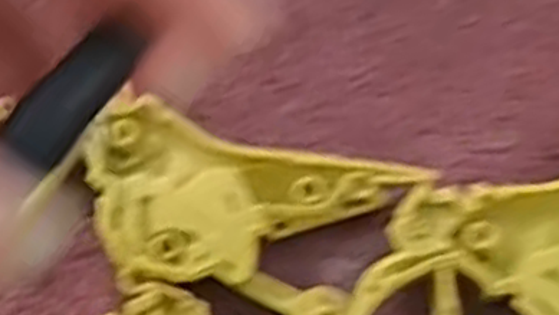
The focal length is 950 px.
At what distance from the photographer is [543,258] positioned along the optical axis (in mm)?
225

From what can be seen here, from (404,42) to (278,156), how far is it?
48mm

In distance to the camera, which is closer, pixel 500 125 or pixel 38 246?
pixel 38 246

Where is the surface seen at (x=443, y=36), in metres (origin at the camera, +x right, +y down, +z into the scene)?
(0.042, -0.031, 0.252)

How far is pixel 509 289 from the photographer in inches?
8.73

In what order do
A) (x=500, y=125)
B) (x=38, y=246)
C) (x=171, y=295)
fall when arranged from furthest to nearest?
(x=500, y=125)
(x=171, y=295)
(x=38, y=246)

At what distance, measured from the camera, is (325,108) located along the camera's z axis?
247 mm

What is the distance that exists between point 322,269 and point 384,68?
0.182 ft

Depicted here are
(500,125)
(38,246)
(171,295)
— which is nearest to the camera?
(38,246)

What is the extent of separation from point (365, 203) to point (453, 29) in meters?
0.055

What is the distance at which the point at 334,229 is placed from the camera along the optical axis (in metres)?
0.234

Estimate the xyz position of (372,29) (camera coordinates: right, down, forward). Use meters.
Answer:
(0.024, -0.033, 0.251)

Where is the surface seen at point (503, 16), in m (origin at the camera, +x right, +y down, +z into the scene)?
(0.058, -0.036, 0.253)

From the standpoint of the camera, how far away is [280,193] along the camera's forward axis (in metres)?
0.231

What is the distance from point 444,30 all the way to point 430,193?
0.156 ft

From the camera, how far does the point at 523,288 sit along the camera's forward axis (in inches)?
8.70

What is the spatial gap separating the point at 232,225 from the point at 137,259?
0.079 feet

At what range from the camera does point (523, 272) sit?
224 millimetres

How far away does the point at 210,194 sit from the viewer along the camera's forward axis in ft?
0.756

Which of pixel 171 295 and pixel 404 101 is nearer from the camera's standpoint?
pixel 171 295

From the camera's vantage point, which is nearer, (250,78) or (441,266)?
(441,266)

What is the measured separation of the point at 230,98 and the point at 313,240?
0.043 meters

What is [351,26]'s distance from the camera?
252mm
